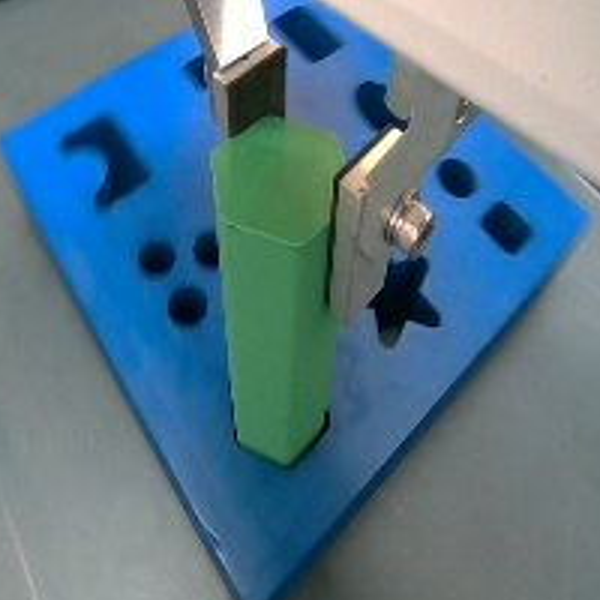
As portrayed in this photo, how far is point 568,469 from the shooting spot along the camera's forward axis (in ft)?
0.80

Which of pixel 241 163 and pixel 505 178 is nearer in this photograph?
pixel 241 163

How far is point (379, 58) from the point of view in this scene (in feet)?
0.97

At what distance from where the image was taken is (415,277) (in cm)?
24.1

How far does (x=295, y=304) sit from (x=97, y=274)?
0.12 m

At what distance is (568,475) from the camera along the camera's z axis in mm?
244

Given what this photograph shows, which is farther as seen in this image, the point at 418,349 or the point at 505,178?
the point at 505,178

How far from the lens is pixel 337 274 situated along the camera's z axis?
0.13 meters

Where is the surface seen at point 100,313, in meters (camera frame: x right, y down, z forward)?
(-0.089, 0.005, 0.206)

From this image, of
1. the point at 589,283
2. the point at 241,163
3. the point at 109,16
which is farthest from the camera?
the point at 109,16

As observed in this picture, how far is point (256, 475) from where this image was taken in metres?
0.18

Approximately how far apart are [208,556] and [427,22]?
0.642 feet

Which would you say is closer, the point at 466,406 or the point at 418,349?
the point at 418,349

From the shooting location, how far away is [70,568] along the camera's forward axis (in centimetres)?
20.5

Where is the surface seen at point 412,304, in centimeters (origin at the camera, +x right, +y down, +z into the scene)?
(5.7, 0.2, 23.9)

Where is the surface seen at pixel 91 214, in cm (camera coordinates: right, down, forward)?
(-10.4, -3.2, 23.0)

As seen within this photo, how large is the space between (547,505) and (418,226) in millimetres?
178

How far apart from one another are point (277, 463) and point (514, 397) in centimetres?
15.0

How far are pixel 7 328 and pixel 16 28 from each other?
216mm

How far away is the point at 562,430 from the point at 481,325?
0.266ft

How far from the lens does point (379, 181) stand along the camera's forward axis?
0.12m

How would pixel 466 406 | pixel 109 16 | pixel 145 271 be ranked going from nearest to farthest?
pixel 145 271 < pixel 466 406 < pixel 109 16

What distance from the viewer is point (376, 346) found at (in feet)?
0.69
